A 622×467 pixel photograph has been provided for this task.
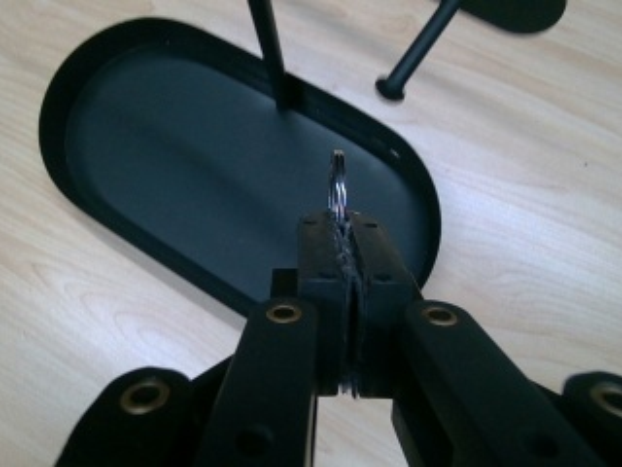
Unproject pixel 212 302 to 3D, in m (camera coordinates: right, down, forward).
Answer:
(-0.069, 0.048, 0.294)

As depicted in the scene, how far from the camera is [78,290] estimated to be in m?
0.302

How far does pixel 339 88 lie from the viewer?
0.318 m

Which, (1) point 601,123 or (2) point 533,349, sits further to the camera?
(1) point 601,123

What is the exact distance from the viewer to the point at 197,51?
0.321m

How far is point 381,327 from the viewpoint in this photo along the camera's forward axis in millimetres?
81

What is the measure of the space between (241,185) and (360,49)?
0.138m

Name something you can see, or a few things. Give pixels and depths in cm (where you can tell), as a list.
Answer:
- small metal ring [337, 183]
- tray [133, 146]: 31.7 cm

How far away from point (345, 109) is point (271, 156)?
0.062m

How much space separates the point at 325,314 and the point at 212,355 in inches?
8.94

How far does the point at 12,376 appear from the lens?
29.4 centimetres

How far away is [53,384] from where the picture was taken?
0.291 metres

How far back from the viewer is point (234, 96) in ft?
1.044

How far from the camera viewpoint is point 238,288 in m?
0.293

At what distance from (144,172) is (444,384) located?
29.9 centimetres

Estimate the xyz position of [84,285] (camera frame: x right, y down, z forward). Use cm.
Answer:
(-16.4, 3.7, 30.2)

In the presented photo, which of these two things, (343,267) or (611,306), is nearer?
(343,267)

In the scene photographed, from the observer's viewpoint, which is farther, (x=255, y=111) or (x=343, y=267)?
(x=255, y=111)
